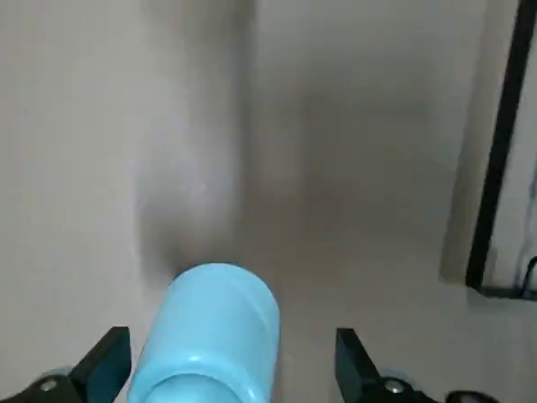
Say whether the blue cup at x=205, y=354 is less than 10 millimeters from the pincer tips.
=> no
